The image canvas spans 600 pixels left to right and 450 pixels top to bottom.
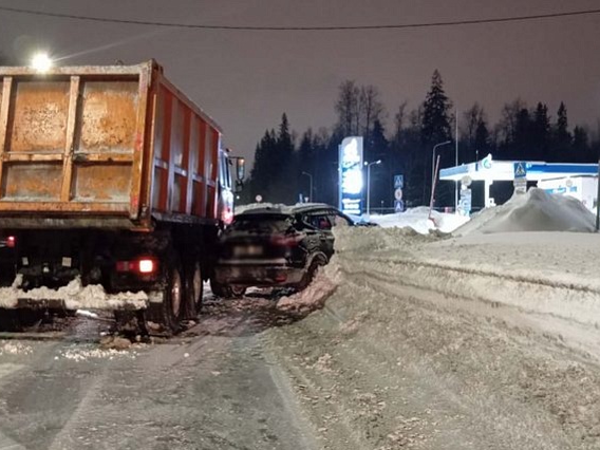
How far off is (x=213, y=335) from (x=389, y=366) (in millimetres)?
3096

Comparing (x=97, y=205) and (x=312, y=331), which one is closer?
(x=97, y=205)

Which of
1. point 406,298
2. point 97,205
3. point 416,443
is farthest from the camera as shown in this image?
point 406,298

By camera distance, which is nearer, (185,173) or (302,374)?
(302,374)

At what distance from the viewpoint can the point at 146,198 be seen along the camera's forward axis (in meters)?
7.22

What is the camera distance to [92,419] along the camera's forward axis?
5046 mm

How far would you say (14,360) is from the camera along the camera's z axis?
6.98 metres

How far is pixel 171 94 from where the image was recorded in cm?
829

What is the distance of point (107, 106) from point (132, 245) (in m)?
1.72

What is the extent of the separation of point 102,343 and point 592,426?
573 cm

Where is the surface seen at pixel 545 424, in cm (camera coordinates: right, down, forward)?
(170, 138, 453)

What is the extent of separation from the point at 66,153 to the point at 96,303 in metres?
1.84

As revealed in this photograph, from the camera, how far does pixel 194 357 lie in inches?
291

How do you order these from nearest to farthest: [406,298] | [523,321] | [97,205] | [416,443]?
[416,443]
[523,321]
[97,205]
[406,298]

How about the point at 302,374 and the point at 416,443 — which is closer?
the point at 416,443

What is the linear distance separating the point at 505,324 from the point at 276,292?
8275mm

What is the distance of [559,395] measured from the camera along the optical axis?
4.74 m

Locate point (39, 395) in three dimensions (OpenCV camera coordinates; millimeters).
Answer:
(-2396, 1572, 5664)

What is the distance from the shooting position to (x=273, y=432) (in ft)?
16.1

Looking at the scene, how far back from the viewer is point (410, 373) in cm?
626

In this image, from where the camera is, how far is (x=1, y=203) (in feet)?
23.9

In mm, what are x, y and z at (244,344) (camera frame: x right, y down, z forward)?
(-731, 1572, 8257)

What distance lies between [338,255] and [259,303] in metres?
1.94
